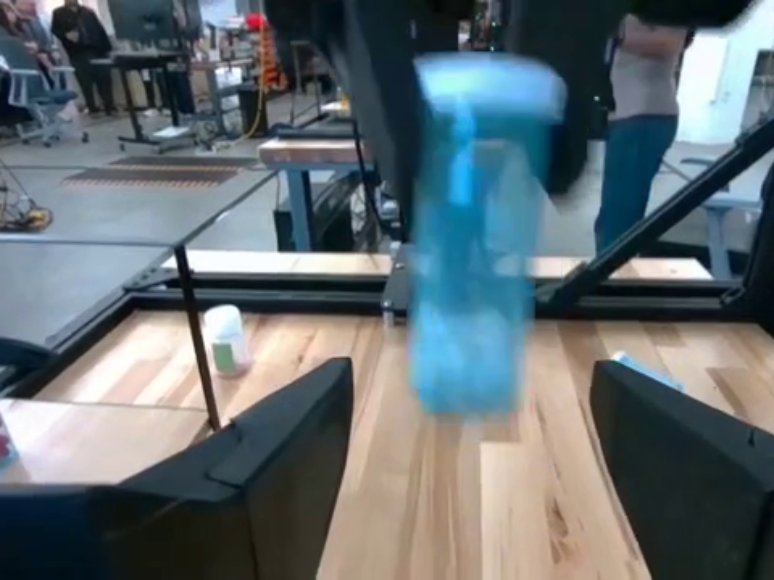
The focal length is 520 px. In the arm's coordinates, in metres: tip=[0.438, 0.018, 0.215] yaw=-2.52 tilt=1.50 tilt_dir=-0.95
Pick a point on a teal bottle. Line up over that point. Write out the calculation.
Teal bottle: at (474, 242)
Spot straight below the gripper: (483, 385)
Gap right in the image ≈ -0.002 m
Gap up in the image ≈ 0.010 m
Image right, in the arm's axes = (cos(yaw), sin(yaw)) = (cos(-2.52), sin(-2.52)) = (-0.813, -0.582)
Image up, in the arm's axes = (-sin(yaw), cos(yaw)) = (0.582, -0.813)
Move = gap right × image right + gap up × image up = -0.002 × (-0.813, -0.582) + 0.010 × (0.582, -0.813) = (0.007, -0.007) m
Goal = tip + move = (0.438, 0.018) + (0.007, -0.007) = (0.445, 0.011) m
Length of the move = √(0.007² + (-0.007)²) = 0.010 m
Already lined up (within 0.02 m)? 0.010 < 0.02, so yes
